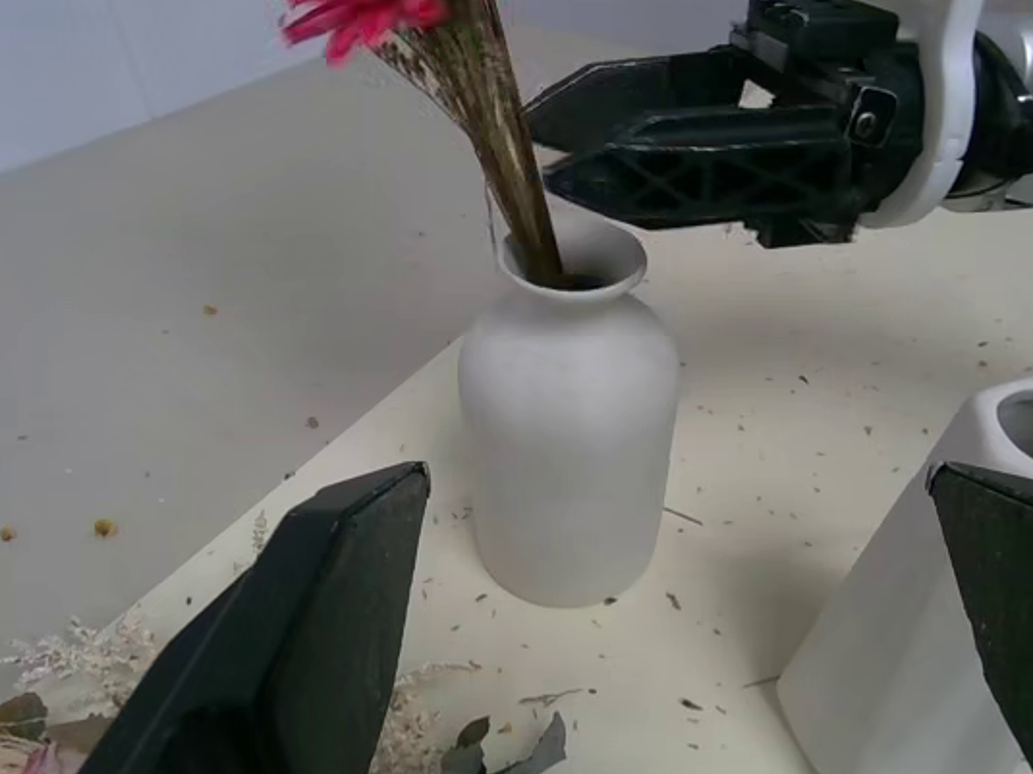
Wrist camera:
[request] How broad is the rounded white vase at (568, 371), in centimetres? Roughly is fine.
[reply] 7 cm
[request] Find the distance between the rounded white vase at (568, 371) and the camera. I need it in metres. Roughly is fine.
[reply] 0.23 m
